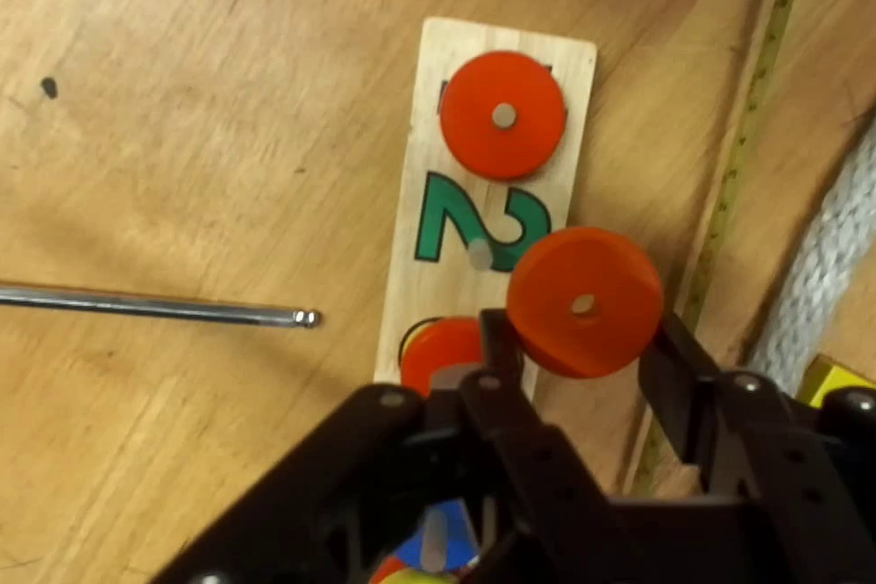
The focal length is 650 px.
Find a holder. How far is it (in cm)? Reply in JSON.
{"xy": [424, 286], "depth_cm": 21.0}
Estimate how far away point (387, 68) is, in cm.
20.6
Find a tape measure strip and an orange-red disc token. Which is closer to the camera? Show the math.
Tape measure strip: pixel (731, 175), depth: about 20.0 cm
Orange-red disc token: pixel (584, 349), depth: about 15.9 cm
Depths: 15.9 < 20.0
Answer: orange-red disc token
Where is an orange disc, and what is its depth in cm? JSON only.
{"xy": [502, 144], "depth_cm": 19.0}
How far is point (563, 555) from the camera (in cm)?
7.4
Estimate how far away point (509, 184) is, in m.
0.20
